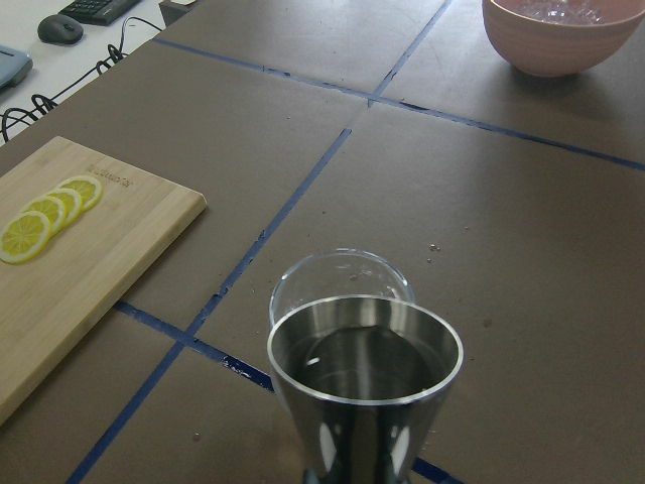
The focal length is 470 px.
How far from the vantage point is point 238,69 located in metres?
0.681

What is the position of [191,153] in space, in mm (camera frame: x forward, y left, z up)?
(573, 160, 111)

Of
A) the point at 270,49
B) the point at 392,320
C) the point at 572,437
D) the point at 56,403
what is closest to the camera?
the point at 392,320

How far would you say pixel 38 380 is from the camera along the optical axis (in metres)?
0.395

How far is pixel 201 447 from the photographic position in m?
0.358

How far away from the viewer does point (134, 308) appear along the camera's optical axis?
0.441m

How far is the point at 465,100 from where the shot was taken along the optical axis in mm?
598

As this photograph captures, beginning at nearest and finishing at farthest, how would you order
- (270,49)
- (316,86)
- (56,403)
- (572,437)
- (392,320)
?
1. (392,320)
2. (572,437)
3. (56,403)
4. (316,86)
5. (270,49)

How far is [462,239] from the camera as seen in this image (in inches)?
18.23

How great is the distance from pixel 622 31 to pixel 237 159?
460 millimetres

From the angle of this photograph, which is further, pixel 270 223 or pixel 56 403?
pixel 270 223

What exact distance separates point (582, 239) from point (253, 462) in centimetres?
36.0

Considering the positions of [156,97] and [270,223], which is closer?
[270,223]

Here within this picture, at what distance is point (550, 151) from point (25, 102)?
0.874m

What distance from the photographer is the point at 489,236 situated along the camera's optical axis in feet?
1.519

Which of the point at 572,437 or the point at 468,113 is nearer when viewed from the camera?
the point at 572,437

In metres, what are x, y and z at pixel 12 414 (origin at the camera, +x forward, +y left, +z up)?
(0.383, 0.255, -0.140)

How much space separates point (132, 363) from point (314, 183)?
26.2 centimetres

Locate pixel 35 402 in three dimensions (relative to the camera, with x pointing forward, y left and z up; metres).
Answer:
(0.389, 0.239, -0.132)

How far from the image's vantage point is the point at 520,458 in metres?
0.337

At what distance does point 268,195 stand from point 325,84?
0.705 feet

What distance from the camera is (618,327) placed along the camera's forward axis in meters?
0.394

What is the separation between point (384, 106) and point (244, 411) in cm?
41.1
